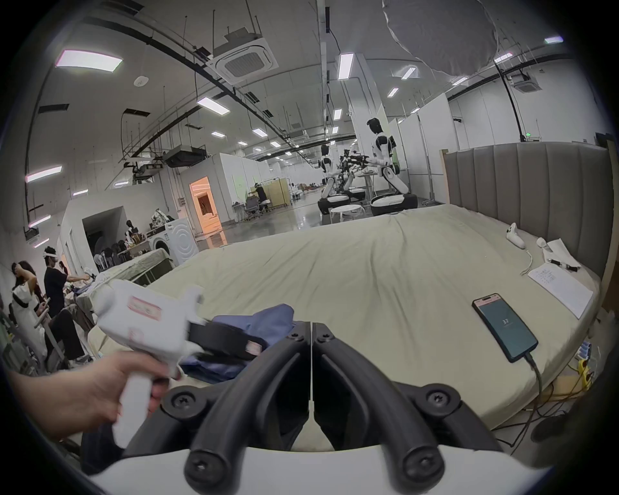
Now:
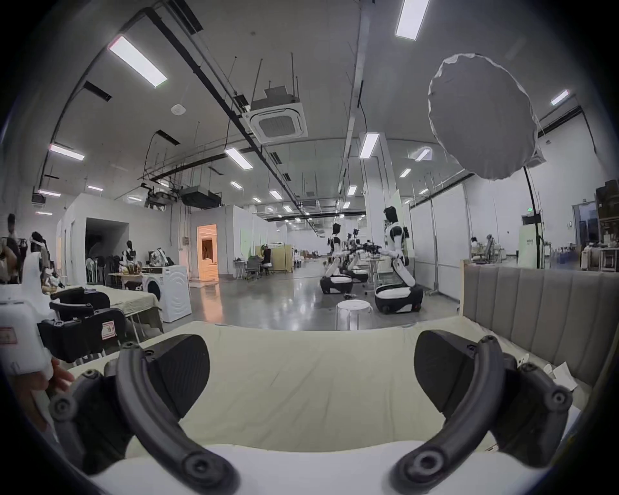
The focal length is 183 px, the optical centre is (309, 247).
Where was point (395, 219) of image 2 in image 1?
[379, 130]
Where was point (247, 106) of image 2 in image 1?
[209, 56]
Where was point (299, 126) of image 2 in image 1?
[267, 59]
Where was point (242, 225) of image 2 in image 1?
[233, 170]
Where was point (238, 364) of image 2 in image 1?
[238, 261]
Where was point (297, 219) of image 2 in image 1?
[288, 154]
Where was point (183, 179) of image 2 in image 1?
[163, 143]
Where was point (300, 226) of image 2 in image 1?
[293, 160]
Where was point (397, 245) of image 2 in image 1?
[385, 153]
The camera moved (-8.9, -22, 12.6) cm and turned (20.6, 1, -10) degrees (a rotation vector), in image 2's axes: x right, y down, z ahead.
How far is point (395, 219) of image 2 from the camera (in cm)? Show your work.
Match in image 1: (379, 130)
Lens distortion: too large to triangulate
Depth ~ 255.6 cm
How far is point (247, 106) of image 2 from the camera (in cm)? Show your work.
Match in image 1: (209, 56)
Lens distortion: too large to triangulate
Depth ~ 391.2 cm
